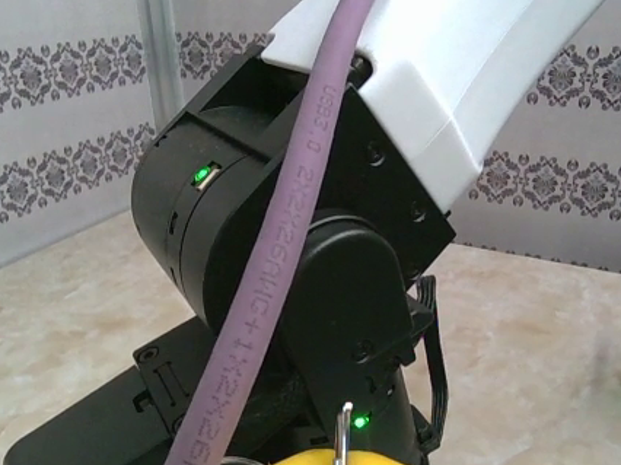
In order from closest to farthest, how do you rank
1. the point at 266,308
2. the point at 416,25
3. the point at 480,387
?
the point at 266,308
the point at 416,25
the point at 480,387

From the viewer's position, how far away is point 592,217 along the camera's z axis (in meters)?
0.705

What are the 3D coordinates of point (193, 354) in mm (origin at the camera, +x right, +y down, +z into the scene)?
(-36, 38, 177)

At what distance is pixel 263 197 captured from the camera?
0.129m

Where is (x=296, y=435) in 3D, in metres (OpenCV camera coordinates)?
(-0.004, 0.060, 0.168)

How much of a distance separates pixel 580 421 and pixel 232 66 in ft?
1.291

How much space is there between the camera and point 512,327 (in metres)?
0.551

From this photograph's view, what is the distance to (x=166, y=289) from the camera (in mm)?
645

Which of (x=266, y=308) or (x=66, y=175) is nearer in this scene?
(x=266, y=308)

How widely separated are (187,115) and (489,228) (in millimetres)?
664

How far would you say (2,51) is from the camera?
2.380 feet

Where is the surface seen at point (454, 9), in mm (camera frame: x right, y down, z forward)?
(35, -54, 142)

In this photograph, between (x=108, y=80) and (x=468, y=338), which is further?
(x=108, y=80)

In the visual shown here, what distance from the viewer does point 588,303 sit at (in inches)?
22.97

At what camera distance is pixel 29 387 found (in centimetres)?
49.3

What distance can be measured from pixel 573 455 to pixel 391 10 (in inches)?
14.63

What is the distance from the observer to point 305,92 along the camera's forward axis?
129 mm

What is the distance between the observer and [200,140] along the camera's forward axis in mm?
159

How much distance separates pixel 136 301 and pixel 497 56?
0.541 metres

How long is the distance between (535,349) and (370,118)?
0.450 meters

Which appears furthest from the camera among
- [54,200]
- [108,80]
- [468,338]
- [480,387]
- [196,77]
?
[196,77]

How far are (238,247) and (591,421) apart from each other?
0.402m

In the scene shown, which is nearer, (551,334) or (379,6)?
(379,6)
